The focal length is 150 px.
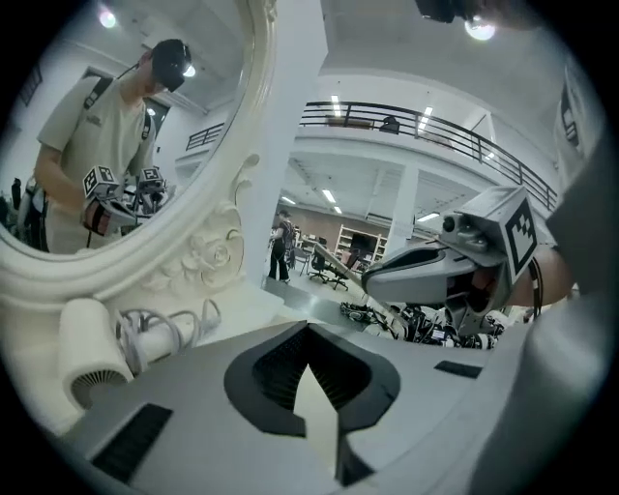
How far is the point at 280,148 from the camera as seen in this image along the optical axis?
409 mm

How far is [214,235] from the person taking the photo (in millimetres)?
257

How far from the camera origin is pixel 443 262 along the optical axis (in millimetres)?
106

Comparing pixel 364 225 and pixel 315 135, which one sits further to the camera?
pixel 364 225

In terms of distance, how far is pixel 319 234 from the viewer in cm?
469.4

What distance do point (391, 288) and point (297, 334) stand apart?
3.51 inches

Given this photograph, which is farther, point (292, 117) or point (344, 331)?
point (292, 117)

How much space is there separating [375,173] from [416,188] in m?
1.073

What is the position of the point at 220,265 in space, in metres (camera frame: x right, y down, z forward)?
(-0.181, 0.036, 0.266)

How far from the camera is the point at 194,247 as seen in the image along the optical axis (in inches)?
8.86

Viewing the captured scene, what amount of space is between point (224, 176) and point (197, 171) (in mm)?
53

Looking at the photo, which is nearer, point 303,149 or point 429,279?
point 429,279

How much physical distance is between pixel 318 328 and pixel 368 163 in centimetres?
285.0

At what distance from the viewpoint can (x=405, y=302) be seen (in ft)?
0.374

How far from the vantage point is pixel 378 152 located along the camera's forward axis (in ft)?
6.401

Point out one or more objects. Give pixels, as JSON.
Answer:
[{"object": "hair dryer", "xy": [91, 353]}, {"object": "oval mirror", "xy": [127, 145]}]

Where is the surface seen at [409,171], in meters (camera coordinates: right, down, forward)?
(1.541, -1.176, 1.846)

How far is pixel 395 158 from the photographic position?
1889mm
